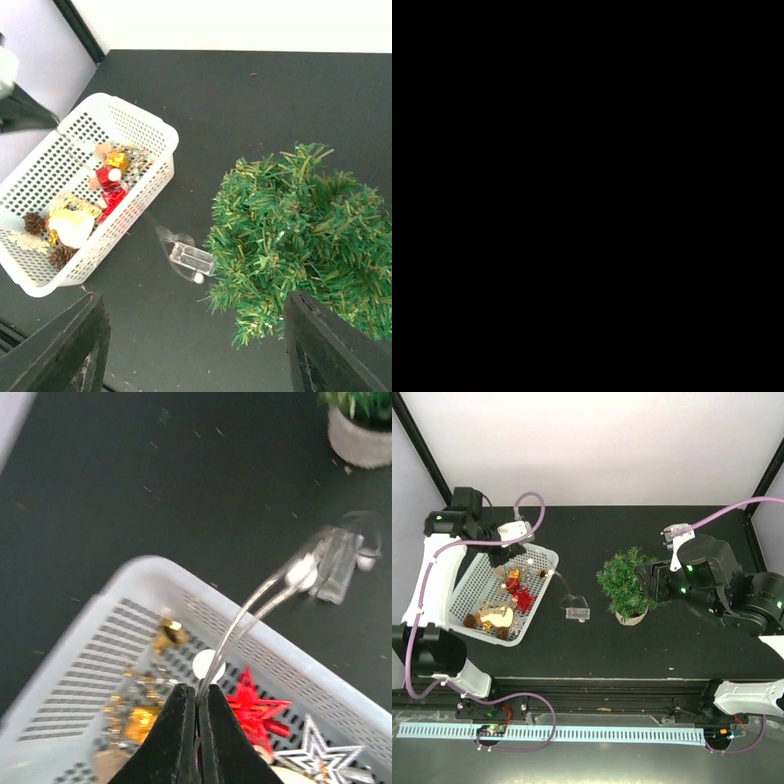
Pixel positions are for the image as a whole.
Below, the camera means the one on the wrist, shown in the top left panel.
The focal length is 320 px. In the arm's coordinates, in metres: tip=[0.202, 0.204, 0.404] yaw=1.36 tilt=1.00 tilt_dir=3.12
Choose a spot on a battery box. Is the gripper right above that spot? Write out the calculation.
Battery box: pixel (192, 258)
Going straight down, the gripper lands at: (279, 364)
Gap right in the picture ~ -0.119 m
Gap up in the picture ~ 0.156 m
Picture right, in the arm's axes = (cos(yaw), sin(yaw)) = (cos(1.36), sin(1.36)) = (0.209, 0.978)
Picture up, in the arm's axes = (-sin(yaw), cos(yaw)) = (-0.978, 0.209)
Move = gap right * picture right + gap up * picture up = -0.119 * (0.209, 0.978) + 0.156 * (-0.978, 0.209) = (-0.177, -0.084) m
Goal = tip + move = (0.202, 0.204) + (-0.177, -0.084) = (0.025, 0.120) m
Distance to move = sqrt((-0.177)**2 + (-0.084)**2) = 0.196 m
Lined up (within 0.02 m)? 0.196 >= 0.02, so no
